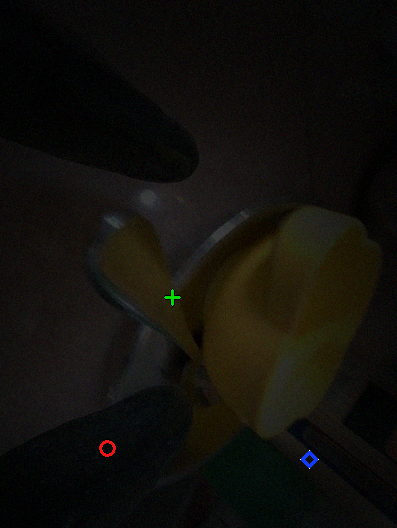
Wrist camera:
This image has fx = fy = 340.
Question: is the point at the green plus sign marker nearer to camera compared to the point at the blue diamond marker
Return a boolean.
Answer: True

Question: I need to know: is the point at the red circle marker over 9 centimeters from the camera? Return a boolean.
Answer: False

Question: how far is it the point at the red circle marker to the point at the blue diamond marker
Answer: 24.8 centimeters.

